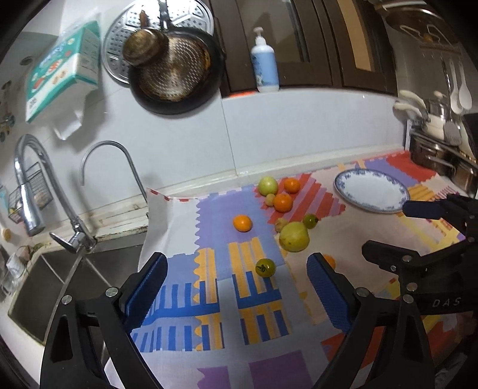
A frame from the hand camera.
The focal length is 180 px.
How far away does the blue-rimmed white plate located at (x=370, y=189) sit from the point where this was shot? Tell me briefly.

37.9 centimetres or so.

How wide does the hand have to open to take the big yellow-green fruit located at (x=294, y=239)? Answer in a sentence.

My estimate is 4.8 centimetres.

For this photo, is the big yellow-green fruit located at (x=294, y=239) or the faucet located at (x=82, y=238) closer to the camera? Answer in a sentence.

The big yellow-green fruit is nearer the lens.

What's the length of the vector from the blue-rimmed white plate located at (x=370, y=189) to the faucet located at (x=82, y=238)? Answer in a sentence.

The distance is about 79.6 centimetres.

